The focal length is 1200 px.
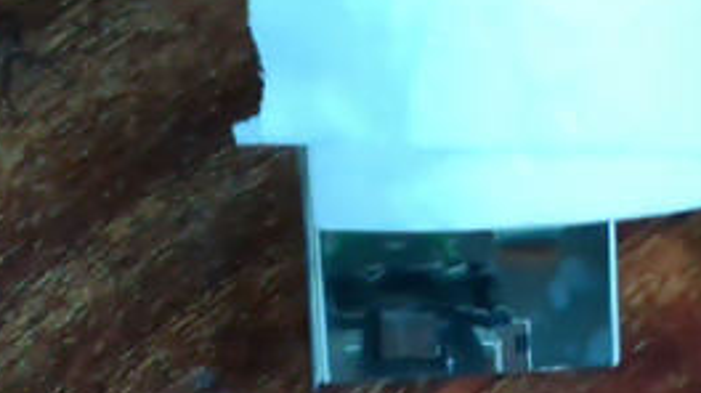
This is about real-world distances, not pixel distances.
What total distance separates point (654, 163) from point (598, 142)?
15 mm

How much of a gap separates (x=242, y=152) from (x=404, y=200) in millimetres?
112

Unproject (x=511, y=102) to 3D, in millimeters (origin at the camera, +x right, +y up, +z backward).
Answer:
(36, 21, -264)

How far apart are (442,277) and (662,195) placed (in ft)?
0.38

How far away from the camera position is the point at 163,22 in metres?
0.38

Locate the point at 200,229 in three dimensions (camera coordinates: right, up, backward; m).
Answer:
(-0.046, -0.010, -0.379)

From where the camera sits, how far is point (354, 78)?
282 millimetres

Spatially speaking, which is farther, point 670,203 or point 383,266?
point 383,266

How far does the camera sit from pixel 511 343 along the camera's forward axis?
378mm

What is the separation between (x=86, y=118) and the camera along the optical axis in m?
0.38

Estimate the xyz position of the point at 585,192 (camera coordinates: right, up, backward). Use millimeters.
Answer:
(53, 1, -266)

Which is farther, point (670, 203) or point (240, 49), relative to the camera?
point (240, 49)

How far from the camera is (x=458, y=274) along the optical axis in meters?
0.38

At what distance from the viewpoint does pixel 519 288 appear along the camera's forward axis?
37.7 centimetres

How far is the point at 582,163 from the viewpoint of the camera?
26.5cm

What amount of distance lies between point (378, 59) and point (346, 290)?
0.12m

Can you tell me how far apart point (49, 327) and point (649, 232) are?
0.19 m

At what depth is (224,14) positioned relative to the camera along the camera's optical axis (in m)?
0.38

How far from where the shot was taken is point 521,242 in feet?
1.24

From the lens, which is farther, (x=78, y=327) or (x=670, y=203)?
(x=78, y=327)

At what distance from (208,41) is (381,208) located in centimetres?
11.8
